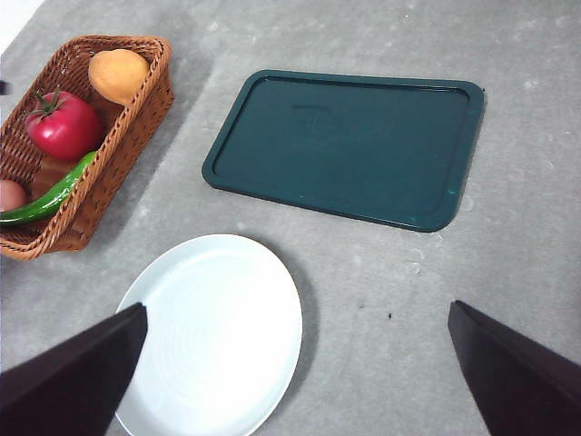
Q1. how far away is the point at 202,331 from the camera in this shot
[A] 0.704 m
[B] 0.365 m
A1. B

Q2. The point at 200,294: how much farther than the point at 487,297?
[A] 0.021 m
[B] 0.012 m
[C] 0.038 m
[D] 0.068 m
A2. D

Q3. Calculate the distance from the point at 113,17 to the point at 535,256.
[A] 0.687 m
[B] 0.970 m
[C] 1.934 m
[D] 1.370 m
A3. A

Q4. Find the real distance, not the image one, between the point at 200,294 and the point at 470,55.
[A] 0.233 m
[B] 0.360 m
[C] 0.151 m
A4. B

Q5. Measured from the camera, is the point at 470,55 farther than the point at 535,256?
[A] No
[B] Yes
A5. B

